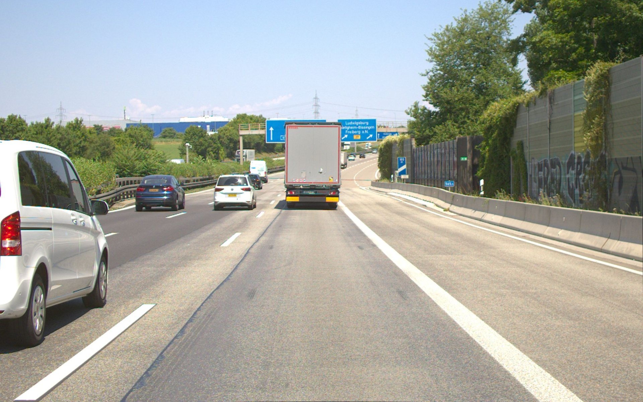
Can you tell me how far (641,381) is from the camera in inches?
341

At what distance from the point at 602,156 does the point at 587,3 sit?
14.3 meters

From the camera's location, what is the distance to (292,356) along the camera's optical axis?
9.74 m

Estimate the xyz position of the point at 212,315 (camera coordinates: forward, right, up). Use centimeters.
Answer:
(1265, -118, -129)

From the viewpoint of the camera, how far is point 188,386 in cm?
831

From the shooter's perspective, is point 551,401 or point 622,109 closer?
point 551,401

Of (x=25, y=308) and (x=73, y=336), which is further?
(x=73, y=336)

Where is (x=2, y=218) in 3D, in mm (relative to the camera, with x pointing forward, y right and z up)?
(8877, -2450, -169)

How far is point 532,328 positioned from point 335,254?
1093 centimetres

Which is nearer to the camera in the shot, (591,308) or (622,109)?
(591,308)

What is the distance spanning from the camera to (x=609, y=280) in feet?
57.4

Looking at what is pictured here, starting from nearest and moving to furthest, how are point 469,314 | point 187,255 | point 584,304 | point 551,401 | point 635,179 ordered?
point 551,401
point 469,314
point 584,304
point 187,255
point 635,179

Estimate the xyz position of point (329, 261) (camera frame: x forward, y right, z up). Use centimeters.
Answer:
(2059, 18, -115)

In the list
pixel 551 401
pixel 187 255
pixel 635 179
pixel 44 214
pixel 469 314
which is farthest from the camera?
pixel 635 179

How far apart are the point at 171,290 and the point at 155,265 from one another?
4.18 meters

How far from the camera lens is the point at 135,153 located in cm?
7134

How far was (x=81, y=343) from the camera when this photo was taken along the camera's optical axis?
10.4 meters

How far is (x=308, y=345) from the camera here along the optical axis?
34.1 feet

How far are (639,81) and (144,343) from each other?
75.3ft

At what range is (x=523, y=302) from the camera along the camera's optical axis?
46.5 feet

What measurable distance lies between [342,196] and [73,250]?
39.9 meters

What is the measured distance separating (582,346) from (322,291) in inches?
216

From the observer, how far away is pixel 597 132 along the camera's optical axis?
3314 cm
